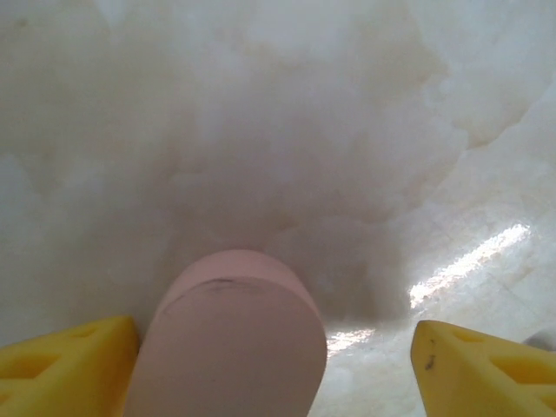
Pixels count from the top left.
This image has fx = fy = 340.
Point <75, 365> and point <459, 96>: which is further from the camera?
point <459, 96>

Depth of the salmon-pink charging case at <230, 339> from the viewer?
70 mm

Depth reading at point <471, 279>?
103 mm

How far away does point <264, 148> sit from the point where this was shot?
89 mm

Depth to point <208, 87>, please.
84 mm

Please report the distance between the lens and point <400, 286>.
101 mm

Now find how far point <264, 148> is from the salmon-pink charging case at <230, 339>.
47 mm

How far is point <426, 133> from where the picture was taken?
92 mm

